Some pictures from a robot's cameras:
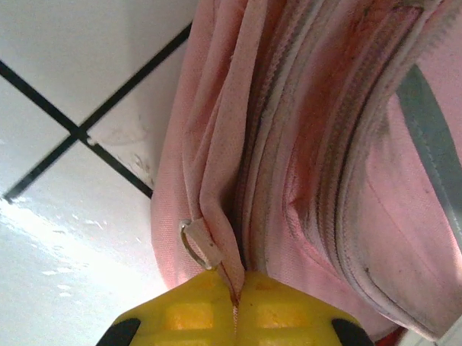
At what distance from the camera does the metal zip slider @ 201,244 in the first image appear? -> 9.1 cm
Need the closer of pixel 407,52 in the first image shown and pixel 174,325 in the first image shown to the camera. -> Pixel 174,325 in the first image shown
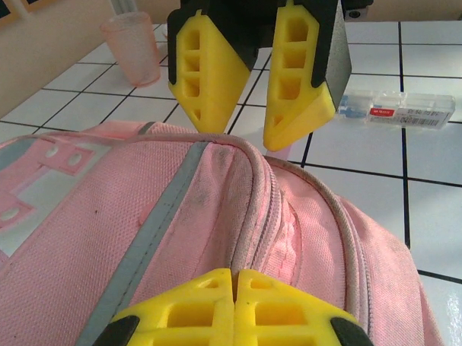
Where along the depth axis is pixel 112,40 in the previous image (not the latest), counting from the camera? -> 10.9 cm
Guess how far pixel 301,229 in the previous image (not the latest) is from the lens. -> 14.8 cm
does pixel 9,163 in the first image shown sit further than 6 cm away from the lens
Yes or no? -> Yes
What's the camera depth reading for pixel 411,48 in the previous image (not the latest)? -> 11.8 cm
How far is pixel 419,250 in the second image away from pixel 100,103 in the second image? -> 47.0 cm
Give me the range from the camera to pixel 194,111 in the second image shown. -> 16.1 cm
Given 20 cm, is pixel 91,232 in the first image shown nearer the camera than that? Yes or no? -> Yes
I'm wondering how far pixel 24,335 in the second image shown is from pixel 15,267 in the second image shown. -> 4.1 cm
